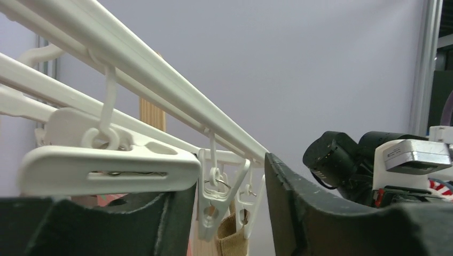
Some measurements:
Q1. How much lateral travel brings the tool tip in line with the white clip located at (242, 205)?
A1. Approximately 0.4 inches right.

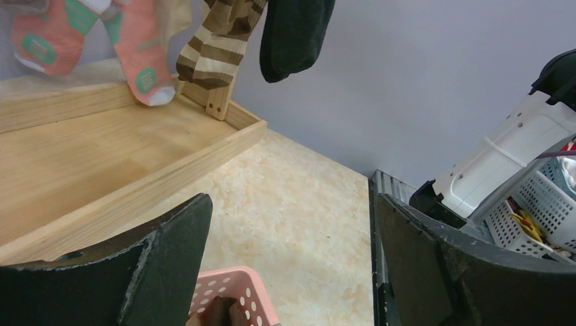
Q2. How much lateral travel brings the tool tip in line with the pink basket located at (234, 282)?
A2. Approximately 2.3 inches left.

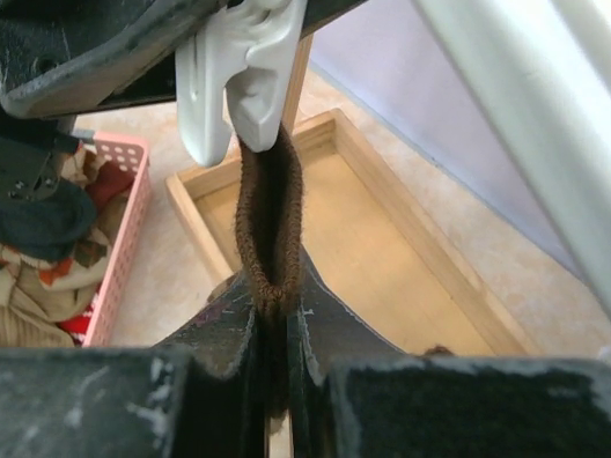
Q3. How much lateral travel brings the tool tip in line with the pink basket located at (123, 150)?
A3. Approximately 7.3 inches left.

